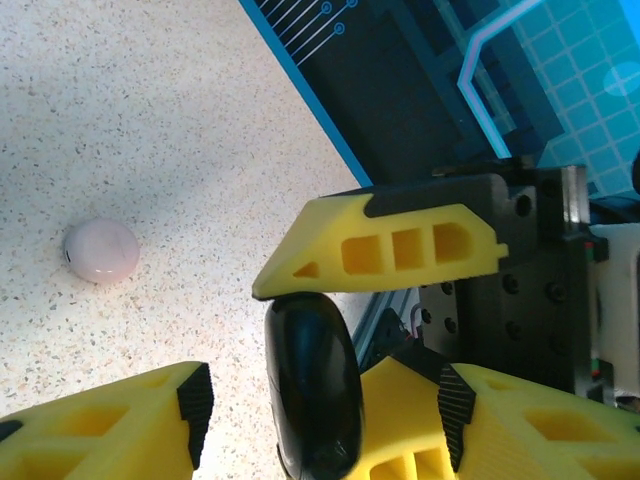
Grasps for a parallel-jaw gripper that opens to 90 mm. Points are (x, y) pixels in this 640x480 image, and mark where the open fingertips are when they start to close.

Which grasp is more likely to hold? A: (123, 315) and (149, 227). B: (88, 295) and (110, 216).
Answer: B

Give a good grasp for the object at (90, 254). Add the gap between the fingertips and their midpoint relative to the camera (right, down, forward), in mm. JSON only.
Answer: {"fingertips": [[61, 220], [136, 286]], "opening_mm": 70, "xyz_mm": [-162, 11, 286]}

